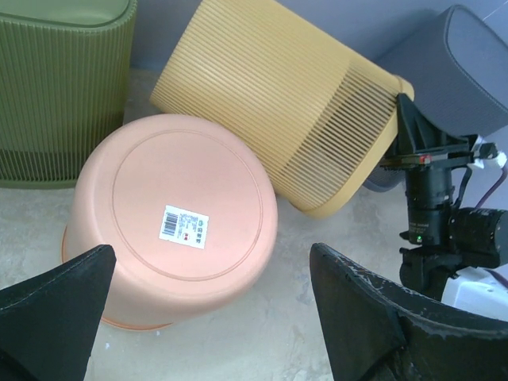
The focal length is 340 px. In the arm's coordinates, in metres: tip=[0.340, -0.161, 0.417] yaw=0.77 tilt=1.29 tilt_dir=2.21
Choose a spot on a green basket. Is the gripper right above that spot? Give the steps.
Green basket: at (16, 63)
Where the gripper would land: (143, 294)
Error right in the picture ≈ -0.130 m
Error up in the picture ≈ 0.182 m
Picture right, in the arm's axes = (cos(yaw), sin(yaw)) = (cos(0.77), sin(0.77)) = (0.718, 0.696)
Picture up, in the arm's axes = (-sin(yaw), cos(yaw)) = (-0.696, 0.718)
Move = error right × picture right + error up × picture up = -0.130 × (0.718, 0.696) + 0.182 × (-0.696, 0.718) = (-0.220, 0.040) m
Target = tip + move = (0.340, -0.161) + (-0.220, 0.040) = (0.120, -0.121) m
Length of the move = √((-0.220)² + 0.040²) = 0.224 m
Lined up (within 0.02 m)? 0.224 ≥ 0.02, so no
